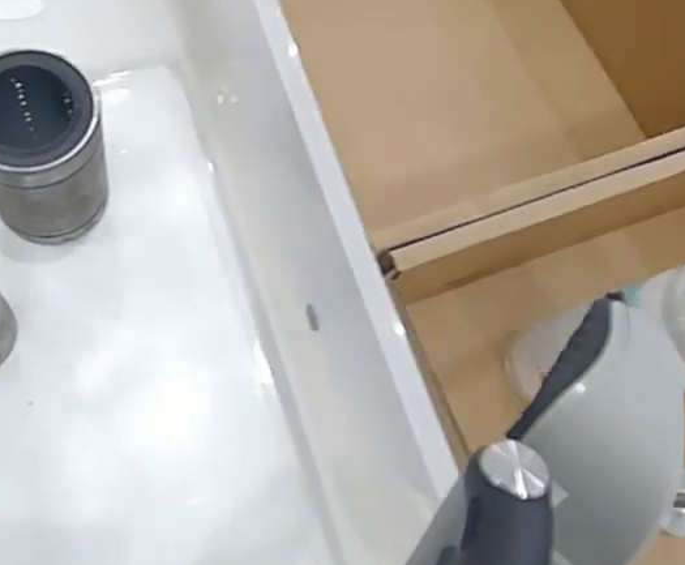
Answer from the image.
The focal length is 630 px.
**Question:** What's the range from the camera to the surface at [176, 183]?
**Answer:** 0.278 m

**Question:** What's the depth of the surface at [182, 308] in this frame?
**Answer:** 0.263 m

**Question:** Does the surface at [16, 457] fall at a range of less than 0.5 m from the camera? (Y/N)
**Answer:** Y

